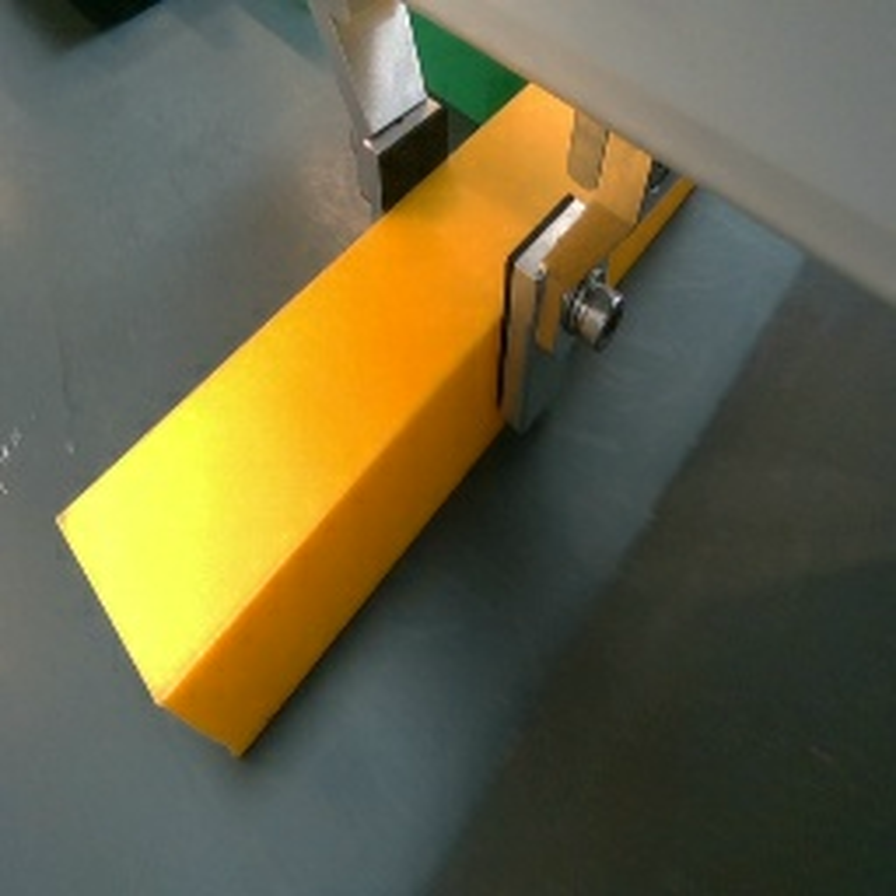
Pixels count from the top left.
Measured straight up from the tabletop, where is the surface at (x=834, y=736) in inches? 1.8 in.
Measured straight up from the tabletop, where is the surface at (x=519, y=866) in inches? 0.8 in.
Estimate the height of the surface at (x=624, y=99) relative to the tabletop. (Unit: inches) 3.6 in.
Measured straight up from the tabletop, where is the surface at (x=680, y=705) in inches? 1.2 in.
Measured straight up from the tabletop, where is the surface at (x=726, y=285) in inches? 0.0 in.
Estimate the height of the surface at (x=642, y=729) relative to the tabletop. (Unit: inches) 1.1 in.
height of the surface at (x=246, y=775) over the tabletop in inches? 0.0 in.
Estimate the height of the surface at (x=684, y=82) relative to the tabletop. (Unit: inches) 3.7 in.
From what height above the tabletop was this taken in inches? 4.9 in.
